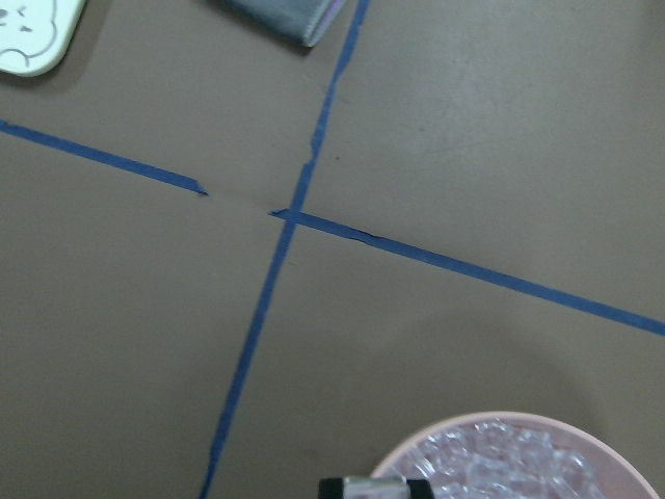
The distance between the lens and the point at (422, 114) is 16.2 in.
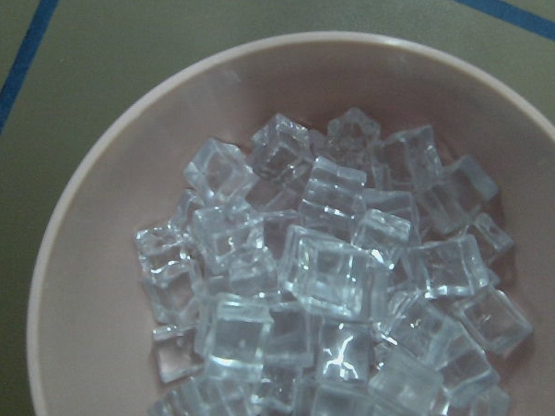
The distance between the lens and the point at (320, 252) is 6.8 in.
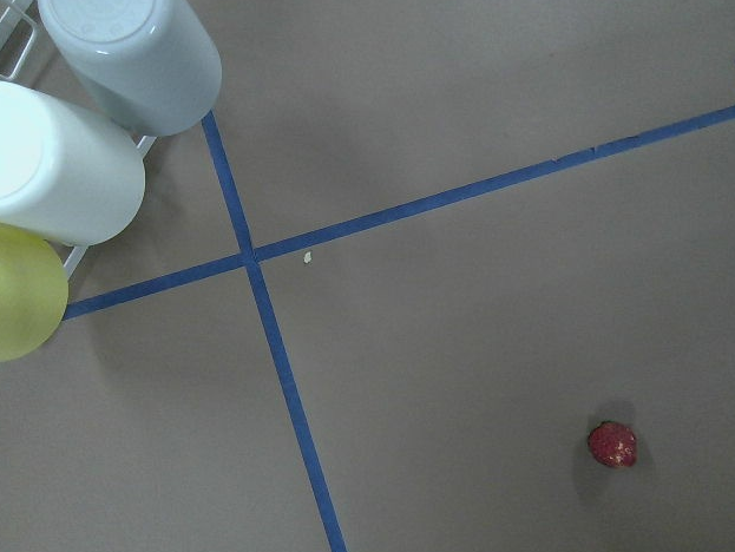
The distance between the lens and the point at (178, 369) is 15.0 in.
